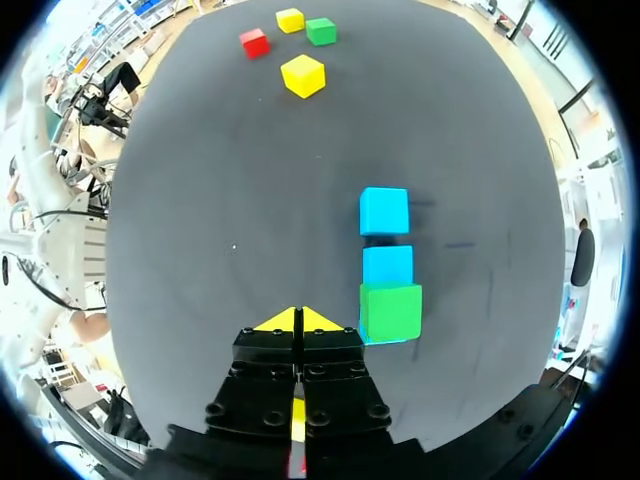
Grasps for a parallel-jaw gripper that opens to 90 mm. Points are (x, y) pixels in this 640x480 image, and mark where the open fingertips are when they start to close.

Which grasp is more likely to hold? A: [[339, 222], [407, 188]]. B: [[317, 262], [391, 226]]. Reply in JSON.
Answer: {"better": "A", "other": "finger_hits_object"}

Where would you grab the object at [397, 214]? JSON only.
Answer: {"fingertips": [[346, 216], [412, 216]]}

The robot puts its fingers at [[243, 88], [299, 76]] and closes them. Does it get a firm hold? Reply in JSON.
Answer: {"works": false, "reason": "finger_hits_object"}

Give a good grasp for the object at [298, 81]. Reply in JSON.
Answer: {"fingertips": [[275, 85], [334, 79]]}

